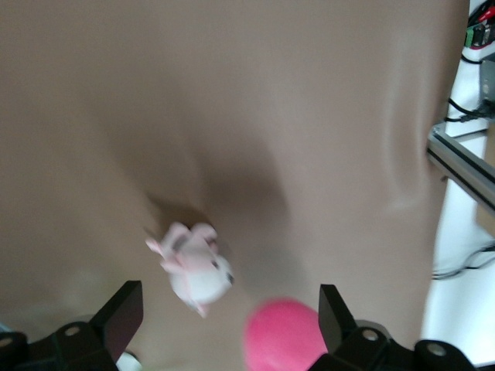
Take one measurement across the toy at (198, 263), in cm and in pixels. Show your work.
Real span ≈ 10.3 cm
Edges: (170, 281), (217, 253)
Span in pixels = √((217 − 170)² + (281 − 253)²) = 55 px
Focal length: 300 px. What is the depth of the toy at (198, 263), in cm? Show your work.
Depth = focal length × real span / span in pixels = 300 × 10.3 / 55 = 56.2 cm
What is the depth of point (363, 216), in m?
0.670
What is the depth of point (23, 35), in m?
0.411
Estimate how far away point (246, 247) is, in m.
0.704
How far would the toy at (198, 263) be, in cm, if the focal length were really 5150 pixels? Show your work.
Depth = focal length × real span / span in pixels = 5150 × 10.3 / 55 = 964.5 cm
